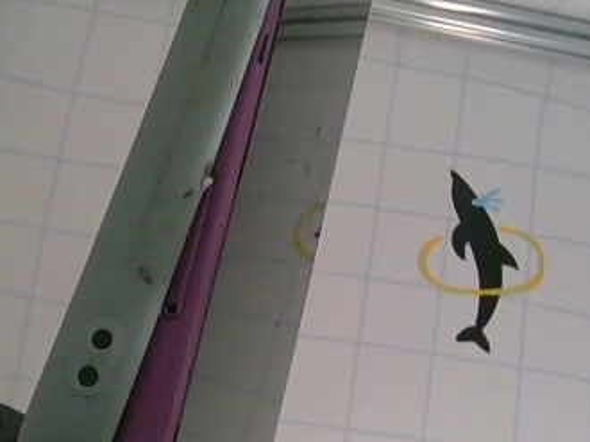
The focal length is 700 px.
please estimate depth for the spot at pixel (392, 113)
around 77.4 centimetres

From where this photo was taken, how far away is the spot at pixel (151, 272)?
around 8.7 centimetres

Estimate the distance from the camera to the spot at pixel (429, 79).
around 79.2 centimetres

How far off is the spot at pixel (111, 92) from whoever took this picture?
around 71.4 centimetres

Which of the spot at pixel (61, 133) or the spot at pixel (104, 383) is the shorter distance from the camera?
the spot at pixel (104, 383)

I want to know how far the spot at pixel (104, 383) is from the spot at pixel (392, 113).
around 71.4 centimetres

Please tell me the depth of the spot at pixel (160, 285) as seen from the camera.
around 8.7 centimetres

